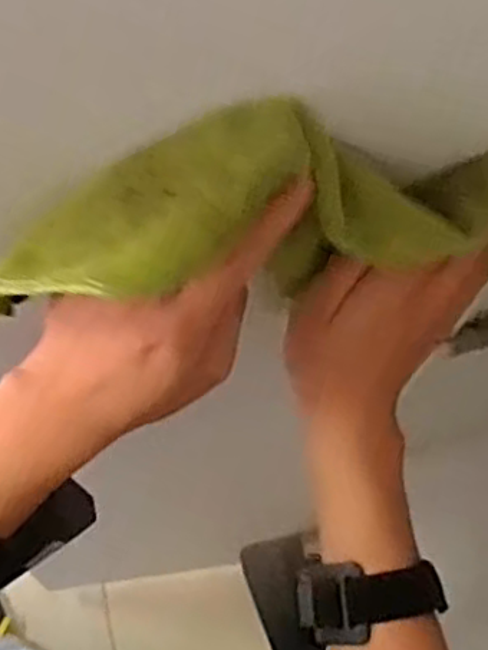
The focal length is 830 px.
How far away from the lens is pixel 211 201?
0.311 metres

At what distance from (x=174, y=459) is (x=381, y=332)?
1.104 meters

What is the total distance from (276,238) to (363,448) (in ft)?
0.415

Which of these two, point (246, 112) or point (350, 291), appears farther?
point (350, 291)

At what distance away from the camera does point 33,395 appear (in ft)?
1.229

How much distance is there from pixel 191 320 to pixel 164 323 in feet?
0.038

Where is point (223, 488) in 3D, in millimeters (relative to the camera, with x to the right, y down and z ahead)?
(-40, 279, 1472)

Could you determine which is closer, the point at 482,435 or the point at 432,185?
the point at 432,185

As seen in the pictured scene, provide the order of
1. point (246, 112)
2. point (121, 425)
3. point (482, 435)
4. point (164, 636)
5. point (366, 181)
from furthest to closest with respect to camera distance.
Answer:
1. point (164, 636)
2. point (482, 435)
3. point (121, 425)
4. point (366, 181)
5. point (246, 112)

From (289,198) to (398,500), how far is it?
0.175m

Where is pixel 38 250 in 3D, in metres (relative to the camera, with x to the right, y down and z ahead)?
(-0.086, -0.031, 0.338)

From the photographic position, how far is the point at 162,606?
57.33 inches

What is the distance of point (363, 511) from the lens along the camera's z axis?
1.347 ft

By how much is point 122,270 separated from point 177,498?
3.935ft

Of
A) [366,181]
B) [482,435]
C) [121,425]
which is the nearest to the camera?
[366,181]

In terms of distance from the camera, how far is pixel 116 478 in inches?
56.81

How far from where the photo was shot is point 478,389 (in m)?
0.991

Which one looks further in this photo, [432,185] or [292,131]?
[432,185]

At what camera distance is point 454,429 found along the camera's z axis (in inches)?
39.78

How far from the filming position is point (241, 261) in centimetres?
34.1

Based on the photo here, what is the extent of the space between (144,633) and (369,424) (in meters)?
1.158

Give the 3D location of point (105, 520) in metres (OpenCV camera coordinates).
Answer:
(-0.242, 0.331, 1.449)

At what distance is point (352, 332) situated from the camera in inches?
15.86
